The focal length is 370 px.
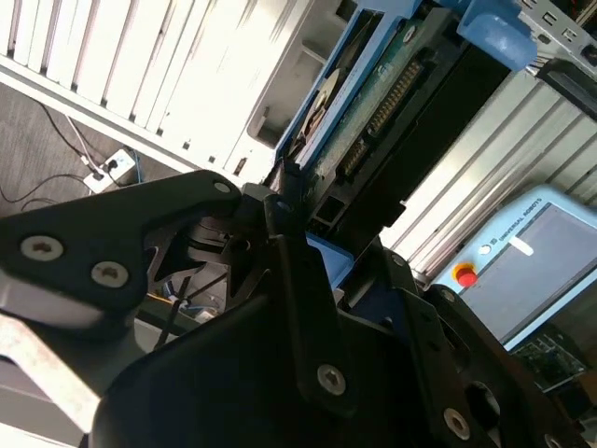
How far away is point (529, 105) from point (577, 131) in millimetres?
84

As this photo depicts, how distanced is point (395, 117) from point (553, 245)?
584 millimetres

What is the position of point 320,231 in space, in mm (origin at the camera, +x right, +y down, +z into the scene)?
(8, 3, 131)

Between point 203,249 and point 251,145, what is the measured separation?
434mm

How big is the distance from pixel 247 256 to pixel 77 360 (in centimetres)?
5.7

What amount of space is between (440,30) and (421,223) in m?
0.510

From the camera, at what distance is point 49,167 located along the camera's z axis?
1.476 m

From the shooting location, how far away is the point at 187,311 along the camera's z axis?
5.893 feet

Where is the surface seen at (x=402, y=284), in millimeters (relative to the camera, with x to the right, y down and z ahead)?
(32, 19, 113)

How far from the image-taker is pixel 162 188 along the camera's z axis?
0.097 metres

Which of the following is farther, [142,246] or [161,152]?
[161,152]

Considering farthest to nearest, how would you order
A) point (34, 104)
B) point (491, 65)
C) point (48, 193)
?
1. point (48, 193)
2. point (34, 104)
3. point (491, 65)

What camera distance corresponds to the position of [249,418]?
6.0cm

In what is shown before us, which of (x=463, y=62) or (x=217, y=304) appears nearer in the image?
(x=463, y=62)

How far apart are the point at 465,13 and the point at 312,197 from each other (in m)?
0.071

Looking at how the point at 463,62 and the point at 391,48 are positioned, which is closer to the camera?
the point at 463,62

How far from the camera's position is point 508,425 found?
0.085 meters

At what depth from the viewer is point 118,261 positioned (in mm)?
71

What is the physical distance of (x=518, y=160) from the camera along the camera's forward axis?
526 millimetres

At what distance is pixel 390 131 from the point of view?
116 millimetres

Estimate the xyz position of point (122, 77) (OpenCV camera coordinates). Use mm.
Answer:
(-227, -189, 478)

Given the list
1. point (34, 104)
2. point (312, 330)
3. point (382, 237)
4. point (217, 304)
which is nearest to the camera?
point (312, 330)

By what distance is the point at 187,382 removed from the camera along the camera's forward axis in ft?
0.197
